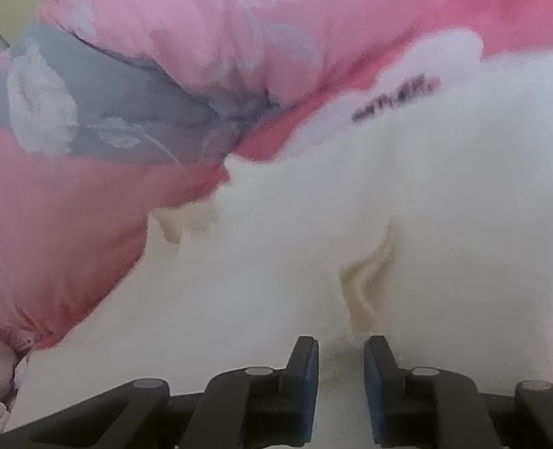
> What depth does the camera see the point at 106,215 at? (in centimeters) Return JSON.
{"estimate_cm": 45.9}
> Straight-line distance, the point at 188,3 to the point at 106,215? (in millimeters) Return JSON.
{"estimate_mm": 211}
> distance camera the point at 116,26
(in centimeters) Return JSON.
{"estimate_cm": 38.3}
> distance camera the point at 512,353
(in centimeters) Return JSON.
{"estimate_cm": 12.0}
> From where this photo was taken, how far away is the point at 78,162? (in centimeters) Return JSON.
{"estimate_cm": 44.0}
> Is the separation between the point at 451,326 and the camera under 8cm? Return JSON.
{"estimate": false}
